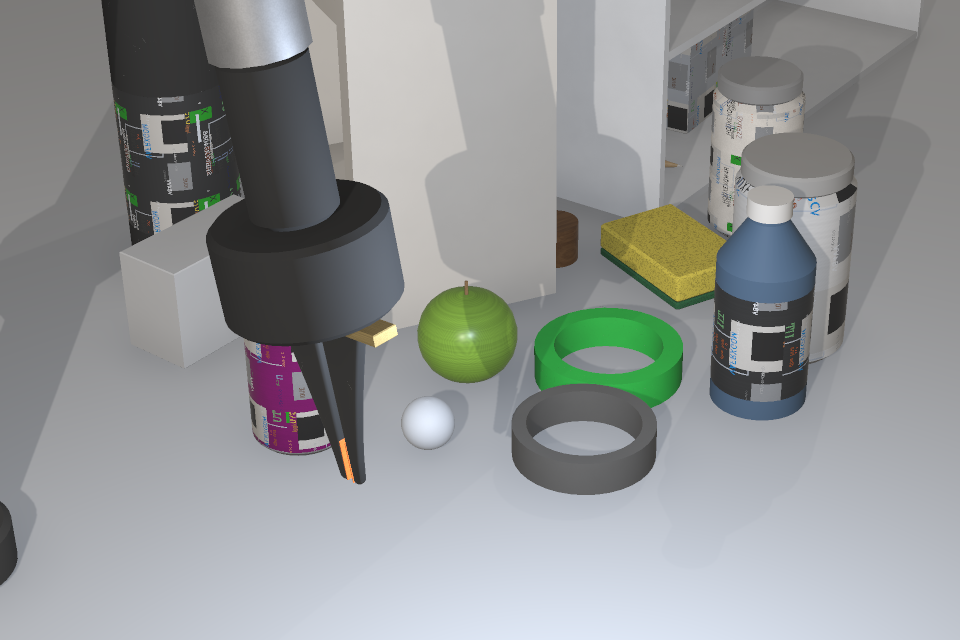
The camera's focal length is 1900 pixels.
- Tell me if the ball would slide into a 0.049 m opening without touching the sides. Answer yes or no.
- Yes.
- Would the bottle at (763, 312) go between two walls 0.05 m apart? Answer yes or no.
- No.
- If I drew a straight line from the ball at (428, 423) to the bottle at (763, 312), how long would it be? No need to be exact.
- Between the ball at (428, 423) and the bottle at (763, 312), the distance is 0.2 m.
- What's the range from the camera to the roll of tape at (616, 334)? No need to be exact.
- In this image, the depth of the roll of tape at (616, 334) is roughly 1.4 m.
